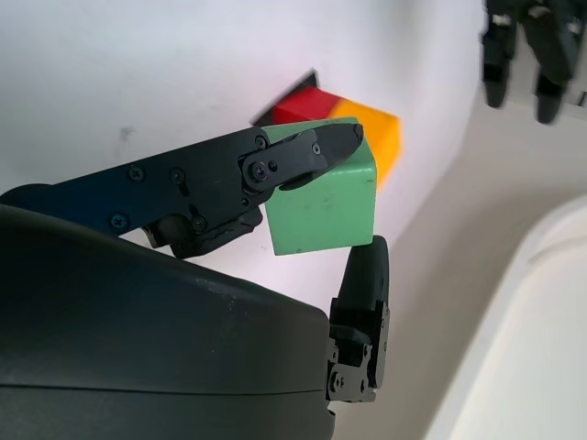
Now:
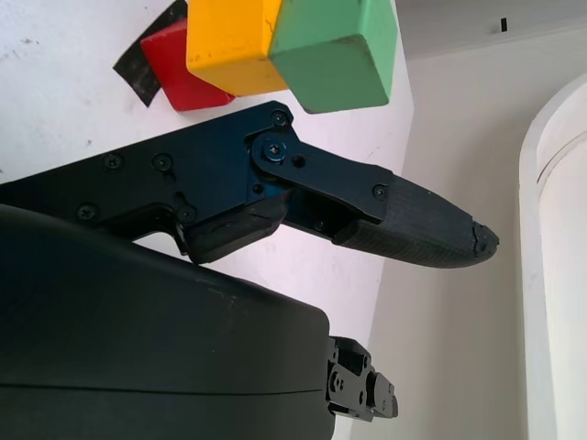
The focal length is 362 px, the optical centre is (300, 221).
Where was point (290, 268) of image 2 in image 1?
[299, 266]
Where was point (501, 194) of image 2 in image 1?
[494, 260]
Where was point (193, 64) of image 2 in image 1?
hidden
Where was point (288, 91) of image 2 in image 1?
hidden
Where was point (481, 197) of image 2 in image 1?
[477, 255]
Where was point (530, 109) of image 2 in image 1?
[558, 197]
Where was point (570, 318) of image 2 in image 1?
[497, 383]
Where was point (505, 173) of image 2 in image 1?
[507, 244]
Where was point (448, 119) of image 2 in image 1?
[484, 173]
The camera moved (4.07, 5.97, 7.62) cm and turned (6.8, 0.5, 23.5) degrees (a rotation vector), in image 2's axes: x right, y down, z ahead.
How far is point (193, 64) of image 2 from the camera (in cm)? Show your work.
In image 1: hidden, so can't triangulate
Depth by eye ≈ 18.7 cm
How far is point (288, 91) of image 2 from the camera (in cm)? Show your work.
In image 1: hidden, so can't triangulate
Depth by eye ≈ 37.0 cm
